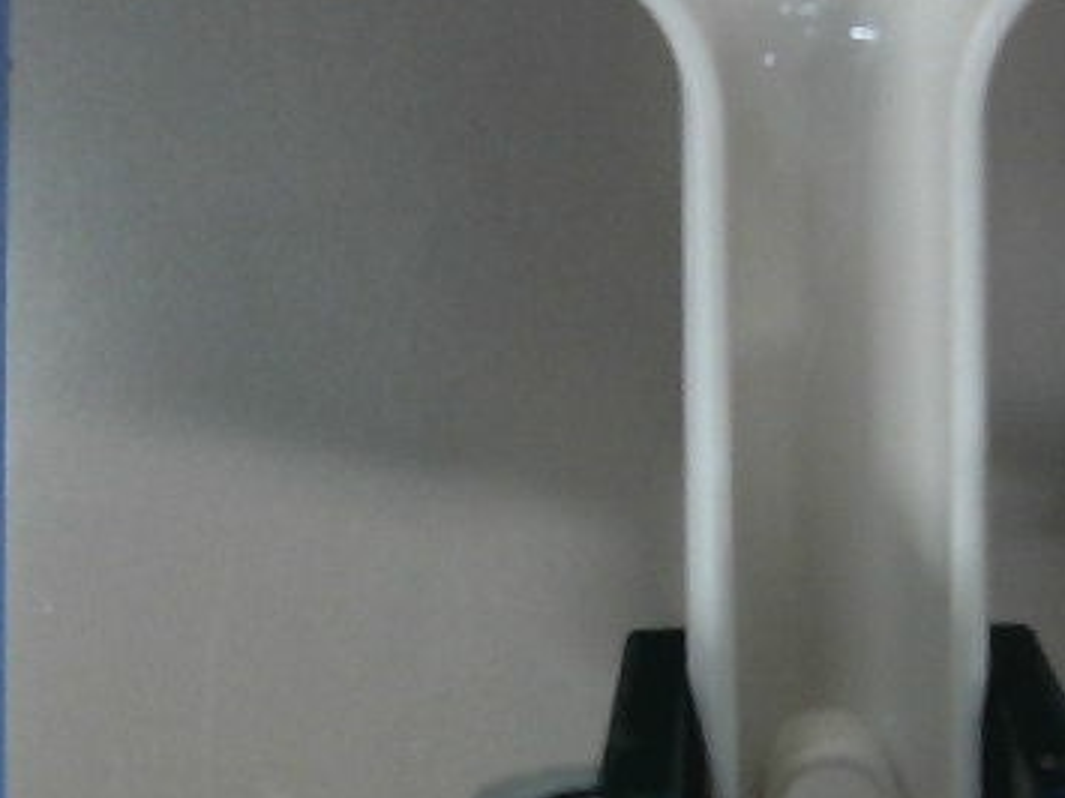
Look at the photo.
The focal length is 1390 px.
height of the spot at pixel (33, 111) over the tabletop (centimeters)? Approximately 0.0 centimetres
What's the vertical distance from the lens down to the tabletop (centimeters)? Approximately 21.4 centimetres
